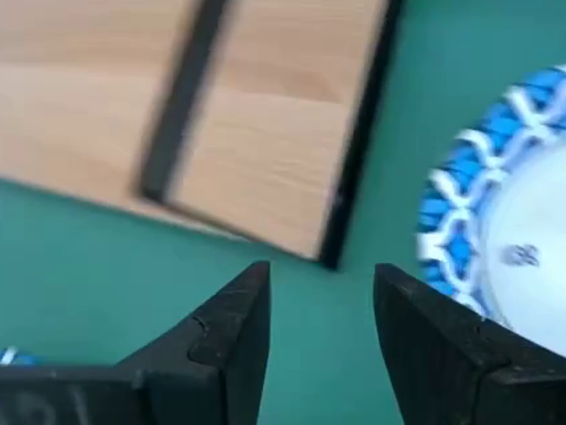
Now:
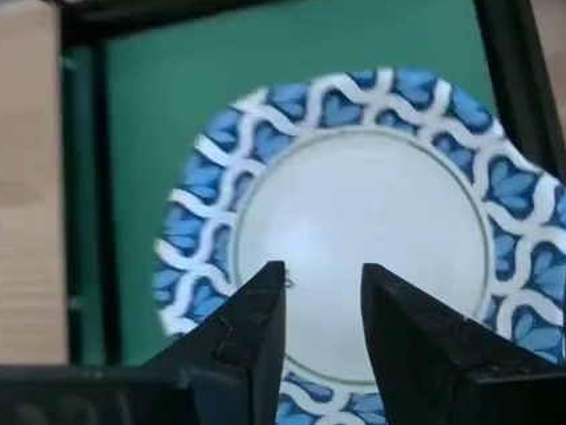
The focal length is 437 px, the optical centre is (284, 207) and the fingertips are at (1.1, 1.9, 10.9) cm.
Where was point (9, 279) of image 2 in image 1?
[291, 159]
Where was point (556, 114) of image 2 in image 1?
out of view
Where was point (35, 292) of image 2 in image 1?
[310, 177]
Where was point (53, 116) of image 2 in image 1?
[371, 30]
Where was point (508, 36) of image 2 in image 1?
out of view
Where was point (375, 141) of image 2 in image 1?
out of view
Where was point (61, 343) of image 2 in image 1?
[322, 228]
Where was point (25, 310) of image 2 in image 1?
[302, 190]
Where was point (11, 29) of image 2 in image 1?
out of view
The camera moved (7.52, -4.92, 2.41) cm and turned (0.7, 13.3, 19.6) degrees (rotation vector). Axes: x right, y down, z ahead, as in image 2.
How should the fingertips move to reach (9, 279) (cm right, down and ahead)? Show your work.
Same point in image 1: (291, 159)
Lens distortion: small
Without the rotation = (291, 159) rotated by (-0.7, -13.3, -19.6) degrees = (174, 181)
Shift in x = 174 - 9 = 165 px
Pixels from centre = 174 - 284 = -110 px
Depth = (focal length * move right - pixels from centre * move ahead) / shift = (437 * 7.52 - (-110) * 2.41) / 165 = (3286.24 - (-265.1)) / 165 = 3551.34 / 165 = 21.5 cm
Right of the camera ~ -13.7 cm
Down from the camera ~ 3.6 cm
From the fingertips = (right, down, depth) - fingertips = (-13.7, 3.6, 21.5) - (1.1, 1.9, 10.9) = (-14.8, 1.7, 10.6) cm
Between the fingers? no
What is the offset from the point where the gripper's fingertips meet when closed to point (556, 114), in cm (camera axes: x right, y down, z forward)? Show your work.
Same point in image 1: out of view, so can't triangulate
Depth ~ 20.6 cm
Right of the camera ~ 13.0 cm
Down from the camera ~ -4.4 cm
From the fingertips = (right, down, depth) - fingertips = (13.0, -4.4, 20.6) - (1.1, 1.9, 10.9) = (11.9, -6.3, 9.7) cm
Between the fingers? no
